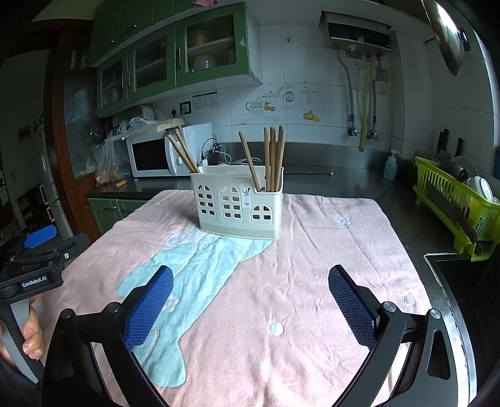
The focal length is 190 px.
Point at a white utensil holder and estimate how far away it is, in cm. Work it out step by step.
Location: (231, 208)
Endpoints: (235, 236), (236, 165)
Apparent size = sqrt((236 - 235)^2 + (236 - 165)^2) = 71 px
True size ≈ 15.7 cm
Distance from the camera = focal length * true size / apparent size = 190 * 15.7 / 71 = 42.0 cm
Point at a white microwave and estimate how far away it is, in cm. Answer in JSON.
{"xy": [153, 157], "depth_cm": 91.4}
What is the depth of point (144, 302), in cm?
7.3
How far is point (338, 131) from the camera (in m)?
0.948
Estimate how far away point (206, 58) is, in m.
0.749
